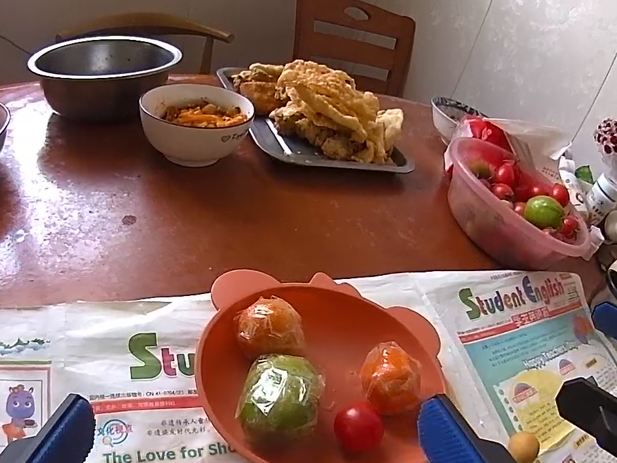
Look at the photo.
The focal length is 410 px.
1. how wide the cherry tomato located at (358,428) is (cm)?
2.7 cm
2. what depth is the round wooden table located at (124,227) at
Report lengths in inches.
12.3 in
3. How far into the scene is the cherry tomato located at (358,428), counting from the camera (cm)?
20.9 cm
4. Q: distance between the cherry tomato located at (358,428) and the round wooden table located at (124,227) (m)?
0.232 m
